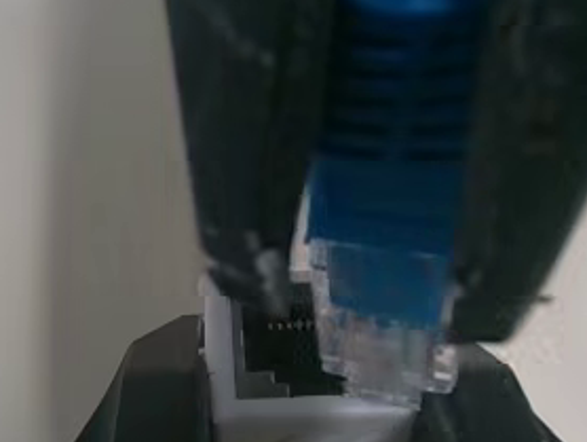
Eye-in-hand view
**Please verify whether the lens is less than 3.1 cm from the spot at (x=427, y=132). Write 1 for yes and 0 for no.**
0

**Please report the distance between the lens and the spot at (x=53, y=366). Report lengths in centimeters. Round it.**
12 cm.

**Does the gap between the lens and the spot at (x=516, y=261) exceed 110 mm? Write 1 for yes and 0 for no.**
0

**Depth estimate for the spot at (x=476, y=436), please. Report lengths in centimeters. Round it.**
7 cm.

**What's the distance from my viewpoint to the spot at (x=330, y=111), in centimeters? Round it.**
6 cm.

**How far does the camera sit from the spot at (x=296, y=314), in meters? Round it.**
0.08 m.

